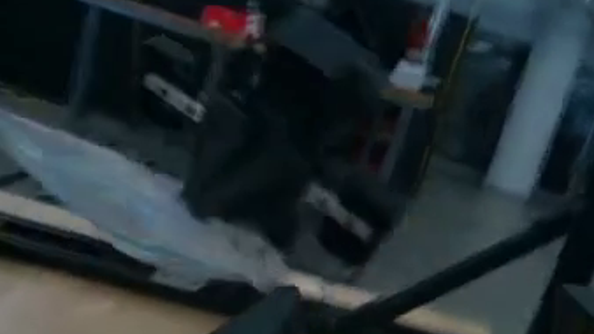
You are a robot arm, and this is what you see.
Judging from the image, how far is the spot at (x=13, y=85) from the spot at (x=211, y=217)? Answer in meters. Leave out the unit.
4.70

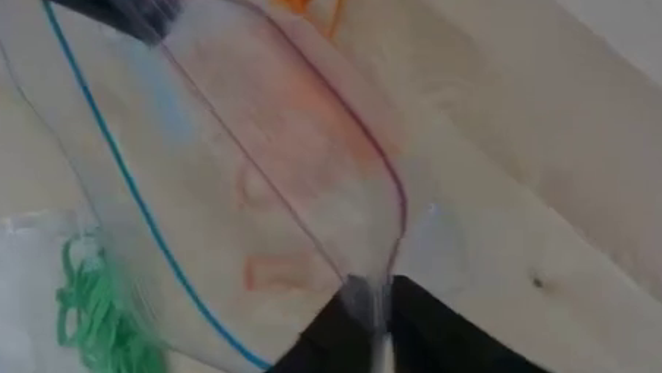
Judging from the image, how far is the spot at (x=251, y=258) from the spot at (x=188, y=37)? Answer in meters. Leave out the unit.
0.15

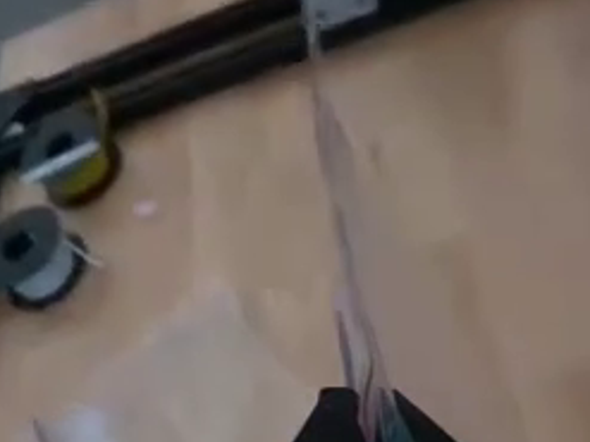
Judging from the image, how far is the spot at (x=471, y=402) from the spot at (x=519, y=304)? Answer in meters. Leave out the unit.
0.06

